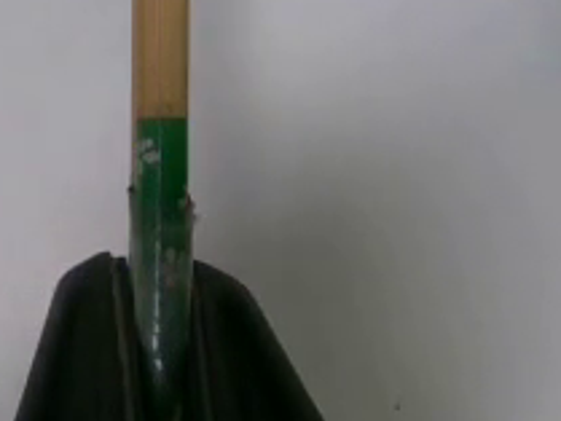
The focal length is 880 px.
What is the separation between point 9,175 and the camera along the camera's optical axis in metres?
0.198

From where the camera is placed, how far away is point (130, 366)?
0.105 metres

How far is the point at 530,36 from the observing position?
228 millimetres

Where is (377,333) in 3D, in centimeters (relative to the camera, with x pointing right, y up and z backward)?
(2.2, -3.0, -21.9)

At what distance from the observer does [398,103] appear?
0.221 m

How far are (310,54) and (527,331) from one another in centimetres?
8.5

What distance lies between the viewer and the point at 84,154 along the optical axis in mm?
202

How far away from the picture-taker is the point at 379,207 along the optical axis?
0.219 meters

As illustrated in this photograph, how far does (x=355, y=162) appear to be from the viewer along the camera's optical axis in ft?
0.716

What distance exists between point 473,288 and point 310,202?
0.148 ft

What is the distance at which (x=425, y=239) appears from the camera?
0.728ft

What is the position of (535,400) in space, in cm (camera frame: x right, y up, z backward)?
(6.0, -4.7, -22.8)

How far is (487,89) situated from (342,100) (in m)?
0.034

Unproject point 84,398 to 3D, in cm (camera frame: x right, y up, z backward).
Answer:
(-2.3, -2.2, -10.0)

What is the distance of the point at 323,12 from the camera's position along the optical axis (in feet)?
0.710
